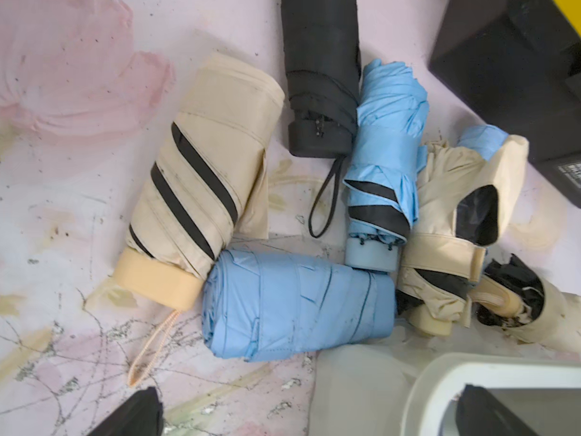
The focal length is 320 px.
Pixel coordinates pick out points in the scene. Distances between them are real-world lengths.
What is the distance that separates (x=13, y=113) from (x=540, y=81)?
0.426 metres

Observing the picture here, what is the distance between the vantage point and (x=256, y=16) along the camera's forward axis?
0.282 m

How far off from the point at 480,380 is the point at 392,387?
4.6 cm

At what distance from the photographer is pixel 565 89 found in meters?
0.288

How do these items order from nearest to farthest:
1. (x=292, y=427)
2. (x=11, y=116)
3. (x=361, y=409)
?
(x=361, y=409), (x=11, y=116), (x=292, y=427)

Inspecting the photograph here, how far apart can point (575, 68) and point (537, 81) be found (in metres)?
0.032

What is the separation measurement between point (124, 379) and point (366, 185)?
0.220 meters

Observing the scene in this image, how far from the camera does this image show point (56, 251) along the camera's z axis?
0.708 ft

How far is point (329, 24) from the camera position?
0.837 feet

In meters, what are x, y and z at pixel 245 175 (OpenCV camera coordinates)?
(-0.029, -0.027, 0.217)

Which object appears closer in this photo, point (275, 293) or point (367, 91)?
point (275, 293)

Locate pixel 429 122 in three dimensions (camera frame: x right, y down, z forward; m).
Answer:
(0.155, -0.099, 0.350)

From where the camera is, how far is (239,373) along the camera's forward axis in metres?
0.251

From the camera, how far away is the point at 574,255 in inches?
17.34

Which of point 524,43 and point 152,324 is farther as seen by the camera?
point 524,43

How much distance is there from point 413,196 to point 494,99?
0.171m

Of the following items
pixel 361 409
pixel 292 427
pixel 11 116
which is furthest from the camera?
pixel 292 427

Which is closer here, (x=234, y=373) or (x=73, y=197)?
(x=73, y=197)

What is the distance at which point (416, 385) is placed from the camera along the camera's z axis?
0.142 meters

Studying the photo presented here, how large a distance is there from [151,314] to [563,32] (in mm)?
372

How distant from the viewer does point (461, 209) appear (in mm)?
246

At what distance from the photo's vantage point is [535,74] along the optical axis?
290mm

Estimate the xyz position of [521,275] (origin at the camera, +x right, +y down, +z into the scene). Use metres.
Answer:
(0.245, 0.056, 0.321)
